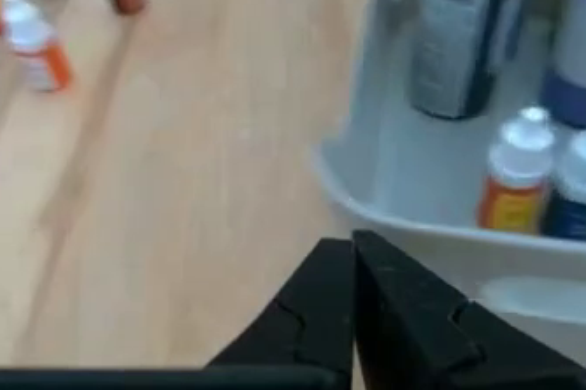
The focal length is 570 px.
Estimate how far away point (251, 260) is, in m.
0.202
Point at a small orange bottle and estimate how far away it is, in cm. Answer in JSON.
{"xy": [30, 34], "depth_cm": 25.3}
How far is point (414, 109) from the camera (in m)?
0.245
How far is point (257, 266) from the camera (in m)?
0.200
